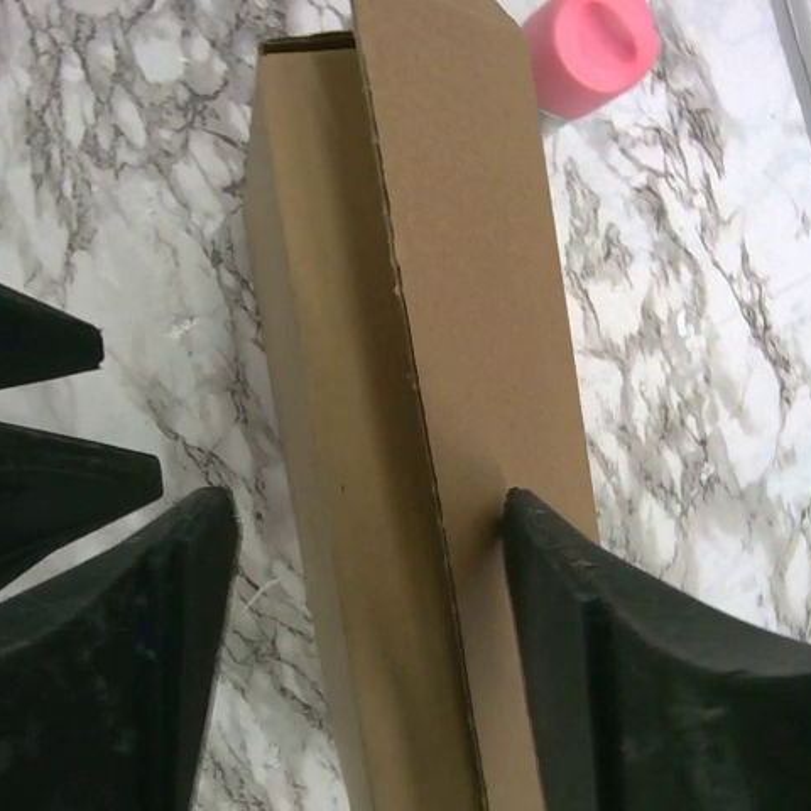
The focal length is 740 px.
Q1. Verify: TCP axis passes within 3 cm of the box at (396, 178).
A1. No.

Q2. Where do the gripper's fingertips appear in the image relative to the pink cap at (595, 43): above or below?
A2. The gripper's fingertips appear below the pink cap at (595, 43) in the image.

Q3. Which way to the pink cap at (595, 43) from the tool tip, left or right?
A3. Easy: right.

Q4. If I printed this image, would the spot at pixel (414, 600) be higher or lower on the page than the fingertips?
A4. The spot at pixel (414, 600) is lower in the image.

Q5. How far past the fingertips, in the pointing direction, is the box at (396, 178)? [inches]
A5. 1.9 in.

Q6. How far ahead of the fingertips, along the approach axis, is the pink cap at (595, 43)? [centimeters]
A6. About 17.3 cm.

